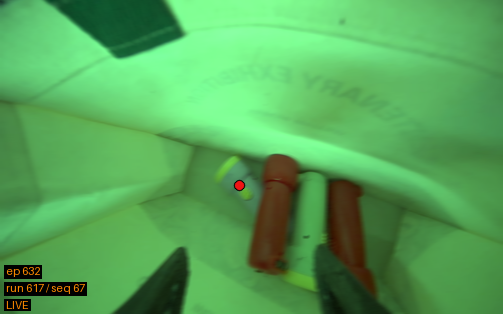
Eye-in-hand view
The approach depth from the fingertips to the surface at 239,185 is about 13.0 centimeters.
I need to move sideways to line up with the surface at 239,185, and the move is 1.6 centimeters left.
